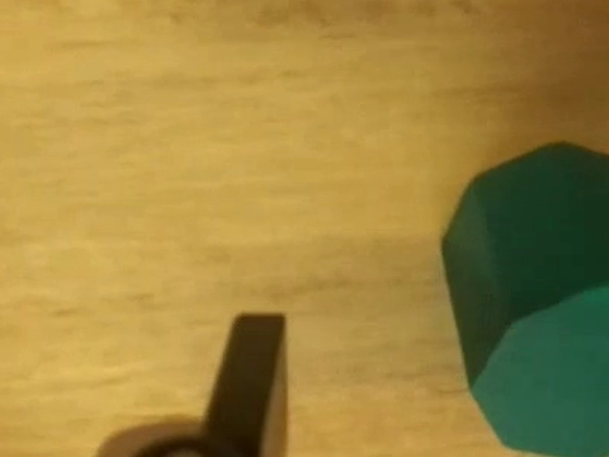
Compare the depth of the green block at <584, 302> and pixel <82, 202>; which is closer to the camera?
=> The green block at <584, 302>.
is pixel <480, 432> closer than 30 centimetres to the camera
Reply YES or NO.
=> YES.
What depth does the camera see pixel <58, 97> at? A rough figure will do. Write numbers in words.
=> Eighteen centimetres.
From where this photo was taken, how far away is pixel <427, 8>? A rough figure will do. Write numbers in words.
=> Seventeen centimetres.
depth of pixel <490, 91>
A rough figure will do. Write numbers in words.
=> Eighteen centimetres.
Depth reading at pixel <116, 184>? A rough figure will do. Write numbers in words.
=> Nineteen centimetres.
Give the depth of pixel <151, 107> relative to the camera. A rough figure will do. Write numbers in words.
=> Eighteen centimetres.
